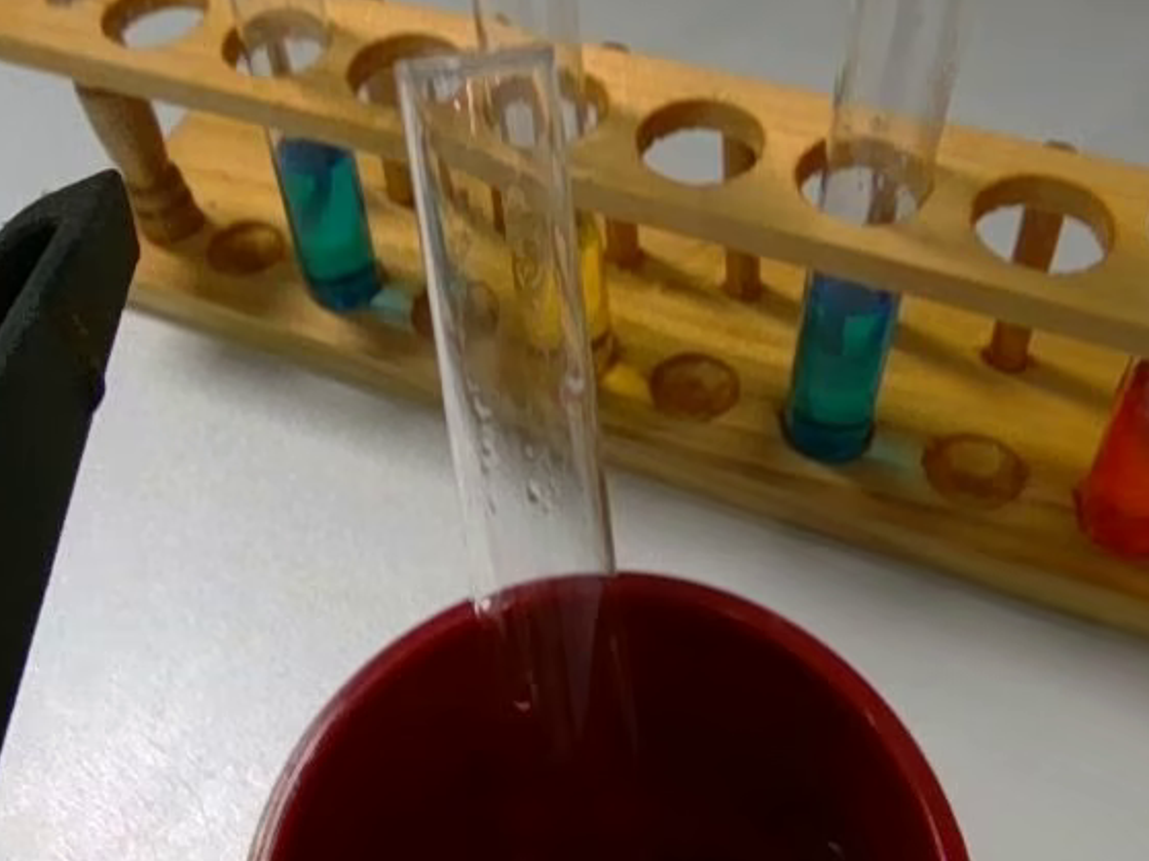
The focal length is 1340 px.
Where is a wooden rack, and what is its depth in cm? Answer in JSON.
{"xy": [956, 490], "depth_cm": 26.9}
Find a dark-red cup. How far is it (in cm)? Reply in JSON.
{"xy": [755, 829], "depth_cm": 19.1}
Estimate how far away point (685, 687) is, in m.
0.179
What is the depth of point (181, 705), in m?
0.263
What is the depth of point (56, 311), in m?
0.107
